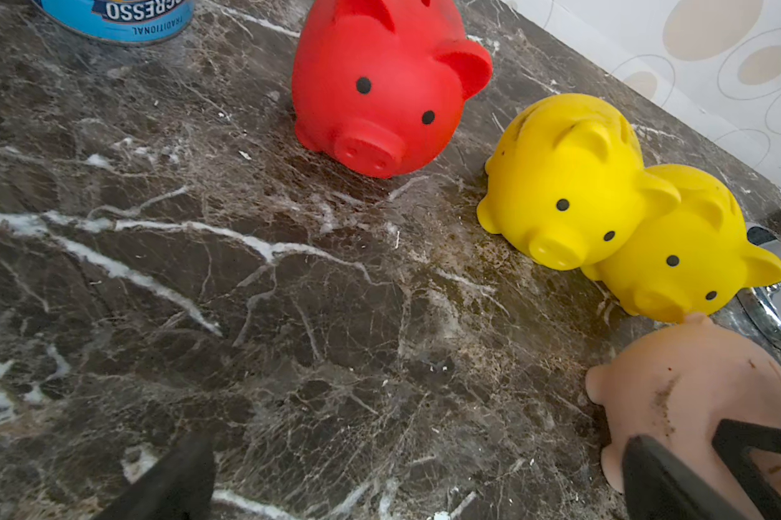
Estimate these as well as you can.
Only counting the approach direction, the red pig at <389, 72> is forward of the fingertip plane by 14.9 centimetres.
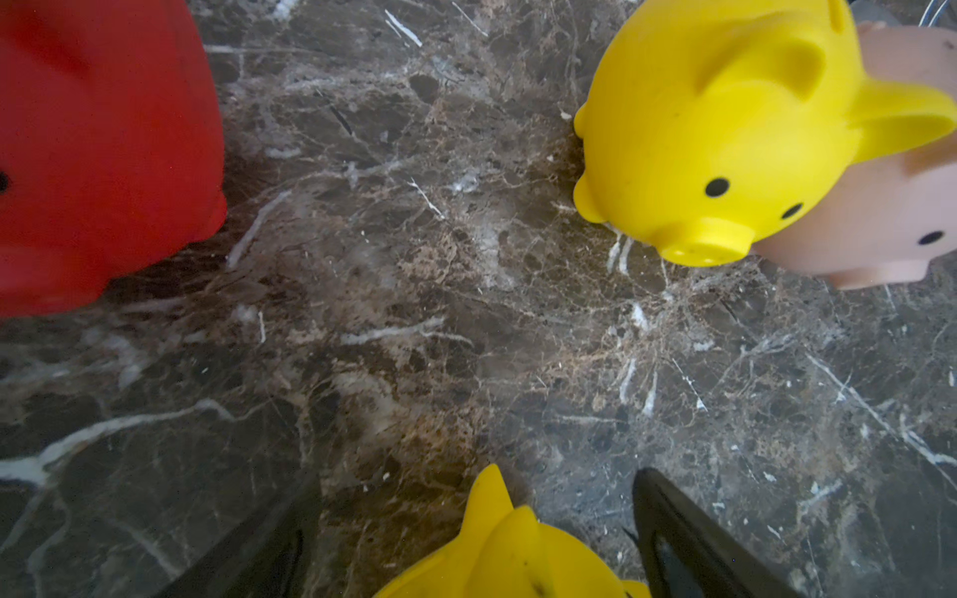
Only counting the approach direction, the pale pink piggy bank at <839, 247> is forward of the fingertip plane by 9.6 centimetres.
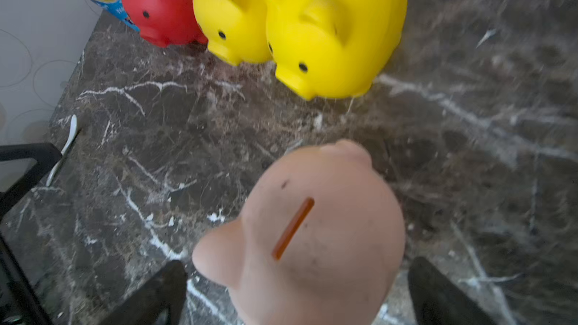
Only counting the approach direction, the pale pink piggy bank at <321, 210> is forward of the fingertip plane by 3.0 centimetres.
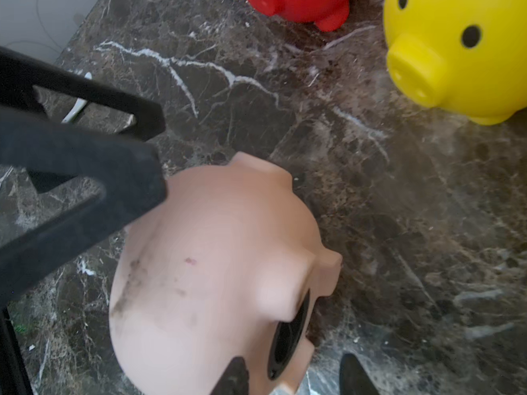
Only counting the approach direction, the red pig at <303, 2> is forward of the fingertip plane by 16.8 centimetres.
